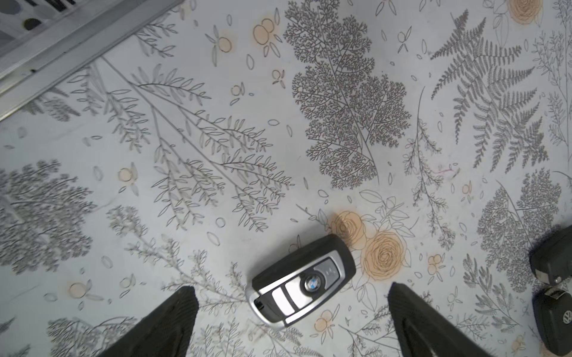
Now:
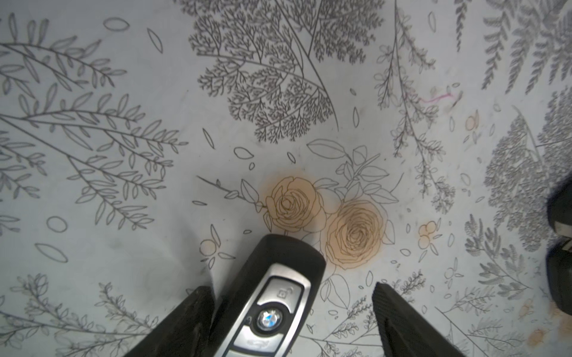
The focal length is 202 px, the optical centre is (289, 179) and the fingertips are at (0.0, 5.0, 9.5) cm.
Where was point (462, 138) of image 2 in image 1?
[460, 198]
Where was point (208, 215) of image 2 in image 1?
[297, 228]
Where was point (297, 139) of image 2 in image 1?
[354, 188]
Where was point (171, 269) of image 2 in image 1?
[270, 260]
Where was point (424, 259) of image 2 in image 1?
[432, 283]
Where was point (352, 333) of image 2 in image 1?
[376, 332]
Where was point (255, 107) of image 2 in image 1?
[333, 168]
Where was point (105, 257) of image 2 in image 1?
[238, 246]
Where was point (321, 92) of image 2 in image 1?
[371, 162]
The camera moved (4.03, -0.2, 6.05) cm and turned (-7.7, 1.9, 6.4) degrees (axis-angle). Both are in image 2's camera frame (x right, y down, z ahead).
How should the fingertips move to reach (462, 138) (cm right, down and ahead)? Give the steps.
In image 1: (460, 198)
Lens distortion: small, but non-square pixels can throw off triangulation
Depth ≈ 12.0 cm
Right of the camera = (x − centre x) × depth / focal length = (462 − 289) × 12.0 / 202 = 10.3 cm
Down from the camera = (y − centre y) × depth / focal length = (138 − 179) × 12.0 / 202 = -2.4 cm
Offset = (right, down, depth) − fingertips = (10.3, -2.4, 12.0) − (0.0, 5.0, 9.5) = (10.3, -7.4, 2.5) cm
Between the fingers? no
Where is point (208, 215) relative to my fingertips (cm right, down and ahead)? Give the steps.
In image 1: (297, 228)
Lens distortion: small
Corrected for the turn = (297, 228) rotated by (7.7, -1.9, -6.4) degrees = (294, 199)
Shift in x = 294 − 208 = 86 px
Pixels from centre = 294 − 289 = 5 px
Depth = (focal length × move right − pixels from centre × move ahead) / shift = (202 × 4.03 − 5 × 6.05) / 86 = (814.06 − 30.25) / 86 = 783.81 / 86 = 9.1 cm
Right of the camera = (x − centre x) × depth / focal length = (208 − 289) × 9.1 / 202 = -3.6 cm
Down from the camera = (y − centre y) × depth / focal length = (215 − 179) × 9.1 / 202 = 1.6 cm
Offset = (right, down, depth) − fingertips = (-3.6, 1.6, 9.1) − (0.0, 5.0, 9.5) = (-3.6, -3.4, -0.4) cm
Between the fingers? no
